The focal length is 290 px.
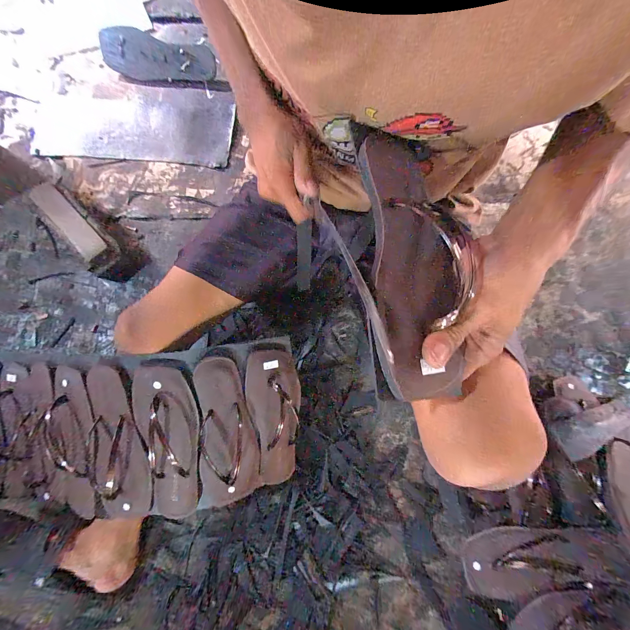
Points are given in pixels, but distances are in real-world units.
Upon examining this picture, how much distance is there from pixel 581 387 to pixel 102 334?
103.3 centimetres

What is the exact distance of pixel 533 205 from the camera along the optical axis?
10.01 inches

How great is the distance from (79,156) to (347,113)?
72.0 centimetres

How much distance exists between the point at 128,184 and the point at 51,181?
0.17 m

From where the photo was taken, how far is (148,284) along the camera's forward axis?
653 mm

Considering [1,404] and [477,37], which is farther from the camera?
[1,404]

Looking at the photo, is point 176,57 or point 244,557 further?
point 176,57

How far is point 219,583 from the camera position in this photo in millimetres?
559

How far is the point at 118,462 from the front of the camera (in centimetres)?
44.4

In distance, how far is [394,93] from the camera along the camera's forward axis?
0.733ft

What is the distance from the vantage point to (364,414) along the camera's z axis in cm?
63.0

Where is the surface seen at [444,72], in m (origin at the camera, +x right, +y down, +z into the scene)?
(0.088, -0.164, 0.196)

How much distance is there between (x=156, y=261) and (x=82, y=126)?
1.234ft

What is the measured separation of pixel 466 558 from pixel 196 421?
0.56 meters

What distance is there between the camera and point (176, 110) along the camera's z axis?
70.1cm

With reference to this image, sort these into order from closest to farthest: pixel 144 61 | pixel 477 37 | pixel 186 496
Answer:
pixel 477 37 → pixel 186 496 → pixel 144 61

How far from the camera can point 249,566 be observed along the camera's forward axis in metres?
0.56

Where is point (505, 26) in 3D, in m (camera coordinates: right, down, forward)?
(0.107, -0.162, 0.163)

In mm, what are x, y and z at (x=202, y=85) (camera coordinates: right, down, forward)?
(-274, -559, 708)

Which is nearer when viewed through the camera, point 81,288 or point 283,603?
point 283,603

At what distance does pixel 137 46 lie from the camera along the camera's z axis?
68.1cm

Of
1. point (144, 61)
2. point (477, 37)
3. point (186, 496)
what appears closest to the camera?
point (477, 37)

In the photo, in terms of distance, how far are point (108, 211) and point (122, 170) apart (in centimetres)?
10.6
